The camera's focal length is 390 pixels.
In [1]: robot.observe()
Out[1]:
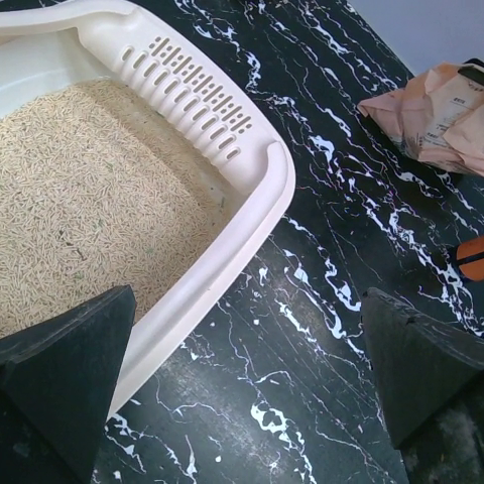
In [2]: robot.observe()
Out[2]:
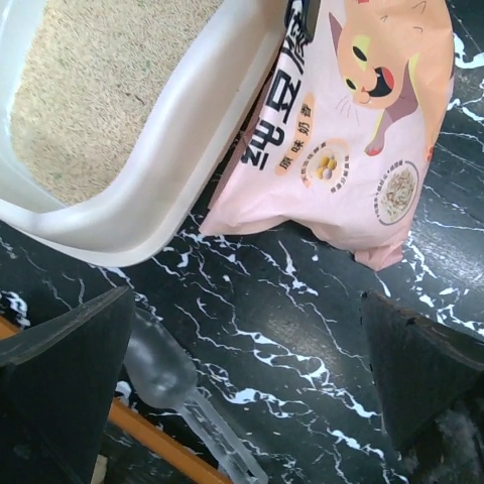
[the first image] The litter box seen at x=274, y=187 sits 22.0 cm from the gripper's fingertips.
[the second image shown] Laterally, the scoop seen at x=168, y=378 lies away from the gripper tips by 8.0 cm left.
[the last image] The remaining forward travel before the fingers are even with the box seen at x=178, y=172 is 15.1 cm.
